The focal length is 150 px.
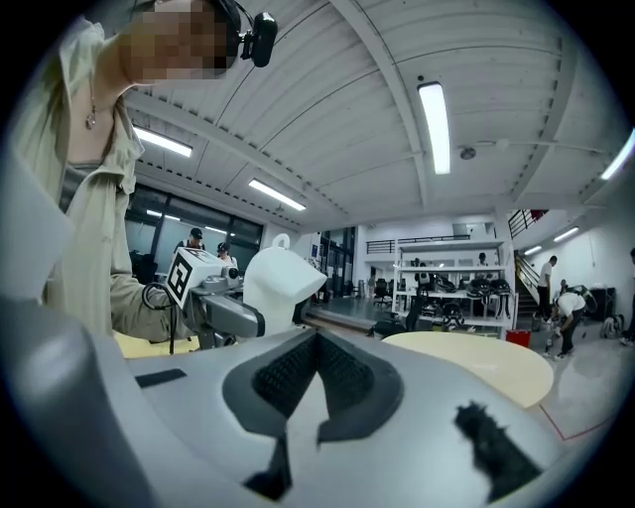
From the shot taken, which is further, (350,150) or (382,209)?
(382,209)

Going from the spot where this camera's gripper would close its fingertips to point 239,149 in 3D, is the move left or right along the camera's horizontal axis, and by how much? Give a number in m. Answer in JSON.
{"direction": "left", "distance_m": 1.106}

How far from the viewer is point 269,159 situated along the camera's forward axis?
6.771 feet

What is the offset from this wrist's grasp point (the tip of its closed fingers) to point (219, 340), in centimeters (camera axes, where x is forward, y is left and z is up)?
(6.9, 13.6, -7.3)

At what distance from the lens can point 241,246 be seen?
3.789 meters

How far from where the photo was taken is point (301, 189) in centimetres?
260.8

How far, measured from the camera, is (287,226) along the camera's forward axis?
14.672 ft

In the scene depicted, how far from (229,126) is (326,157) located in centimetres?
142.0

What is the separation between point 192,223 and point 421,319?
514.1 centimetres

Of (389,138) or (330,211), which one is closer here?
(389,138)

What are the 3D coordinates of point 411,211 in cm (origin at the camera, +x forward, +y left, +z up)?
(289.8, -200.5, 90.6)

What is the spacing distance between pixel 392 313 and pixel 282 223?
3656 mm

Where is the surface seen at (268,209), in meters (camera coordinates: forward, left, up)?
(3.918, 1.394, 1.202)

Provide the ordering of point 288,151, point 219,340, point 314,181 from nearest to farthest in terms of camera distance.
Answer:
point 219,340 < point 288,151 < point 314,181

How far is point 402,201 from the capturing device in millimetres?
2933

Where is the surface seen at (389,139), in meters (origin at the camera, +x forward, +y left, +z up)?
(1.533, -0.897, 1.456)

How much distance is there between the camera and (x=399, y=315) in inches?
87.41

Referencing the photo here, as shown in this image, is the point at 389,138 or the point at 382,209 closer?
the point at 389,138

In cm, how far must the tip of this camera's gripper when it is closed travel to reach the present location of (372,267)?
737.4

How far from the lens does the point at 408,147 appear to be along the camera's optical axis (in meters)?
1.582

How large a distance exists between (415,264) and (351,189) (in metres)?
1.886

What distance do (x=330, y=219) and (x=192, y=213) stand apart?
3581 millimetres

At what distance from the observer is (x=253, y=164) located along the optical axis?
2189 millimetres

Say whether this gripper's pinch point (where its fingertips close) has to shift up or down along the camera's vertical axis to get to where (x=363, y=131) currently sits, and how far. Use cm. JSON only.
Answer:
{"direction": "up", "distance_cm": 155.1}

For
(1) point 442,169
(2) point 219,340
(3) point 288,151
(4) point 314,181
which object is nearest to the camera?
(2) point 219,340

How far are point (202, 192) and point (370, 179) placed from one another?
11.773ft

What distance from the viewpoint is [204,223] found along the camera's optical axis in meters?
3.172
